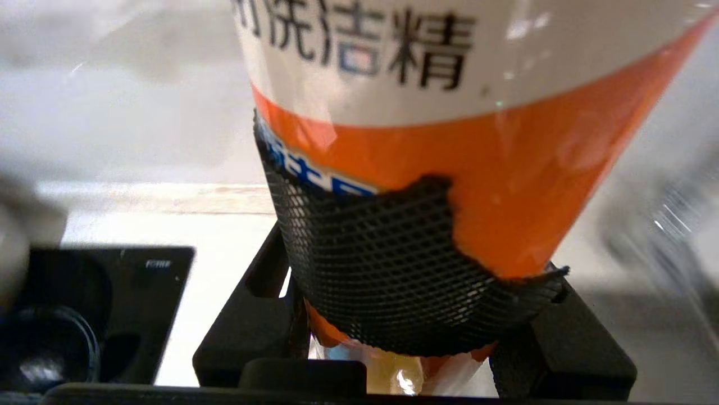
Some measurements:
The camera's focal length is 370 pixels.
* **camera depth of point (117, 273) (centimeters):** 46.4
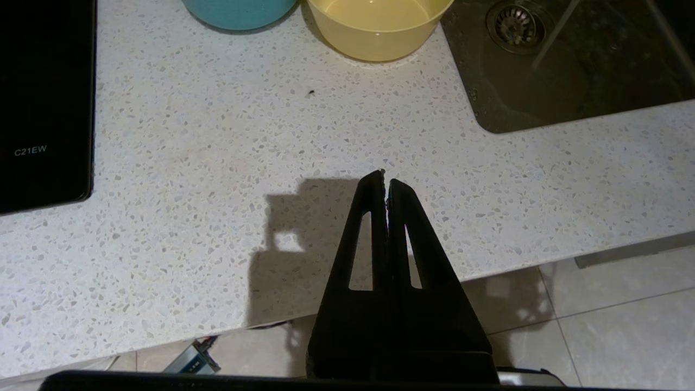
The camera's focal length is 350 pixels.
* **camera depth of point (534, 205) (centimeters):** 25.1
